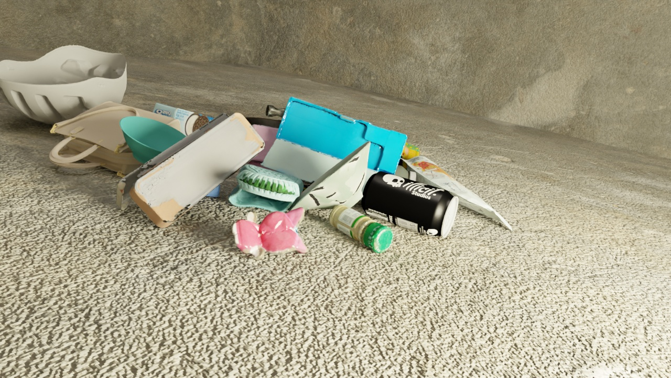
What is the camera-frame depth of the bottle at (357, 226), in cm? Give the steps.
Edge pixels: (330, 213), (391, 244)
Real size across the view ~ 10.2 cm
Apparent size = sqrt((391 - 330)**2 + (244 - 213)**2) = 68 px
Focal length ~ 480 px
Distance = focal length * real size / apparent size = 480 * 10.2 / 68 = 72.0 cm
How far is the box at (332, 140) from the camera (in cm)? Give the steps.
Edge pixels: (277, 129), (396, 169)
Real size across the view ~ 24.3 cm
Apparent size = sqrt((396 - 277)**2 + (169 - 129)**2) = 126 px
Distance = focal length * real size / apparent size = 480 * 24.3 / 126 = 92.6 cm
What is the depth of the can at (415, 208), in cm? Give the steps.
Edge pixels: (363, 191), (455, 218)
Real size across the view ~ 16.0 cm
Apparent size = sqrt((455 - 363)**2 + (218 - 191)**2) = 96 px
Distance = focal length * real size / apparent size = 480 * 16.0 / 96 = 80.0 cm
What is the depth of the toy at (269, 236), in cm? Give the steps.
Edge pixels: (232, 228), (300, 221)
Real size across the view ~ 9.1 cm
Apparent size = sqrt((300 - 232)**2 + (228 - 221)**2) = 68 px
Distance = focal length * real size / apparent size = 480 * 9.1 / 68 = 64.2 cm
